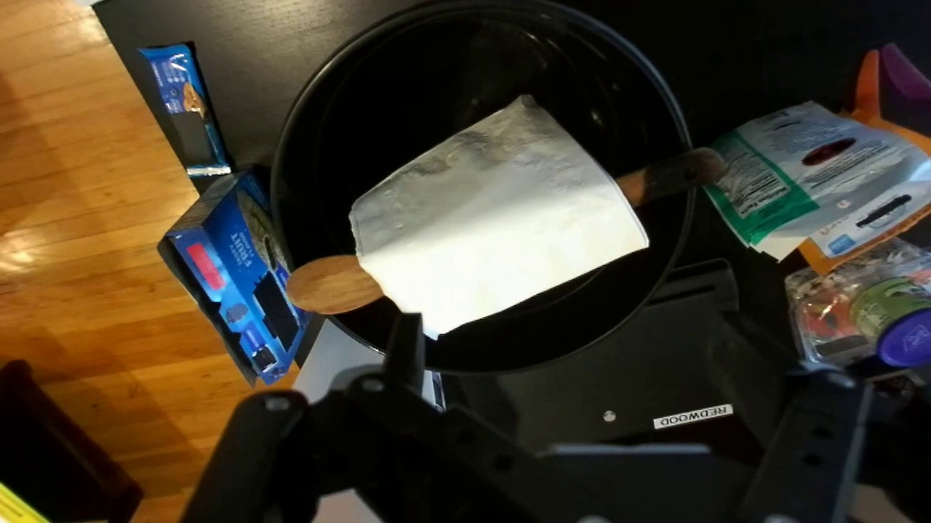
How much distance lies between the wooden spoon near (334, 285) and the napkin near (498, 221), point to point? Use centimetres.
About 12.6 cm.
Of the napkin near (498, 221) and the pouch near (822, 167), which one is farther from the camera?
The pouch.
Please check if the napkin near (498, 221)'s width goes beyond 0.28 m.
Nope.
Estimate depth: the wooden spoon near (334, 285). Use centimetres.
About 36.9 cm.
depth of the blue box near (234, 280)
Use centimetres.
About 54.7 cm.
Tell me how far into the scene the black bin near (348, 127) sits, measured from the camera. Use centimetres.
About 41.3 cm.
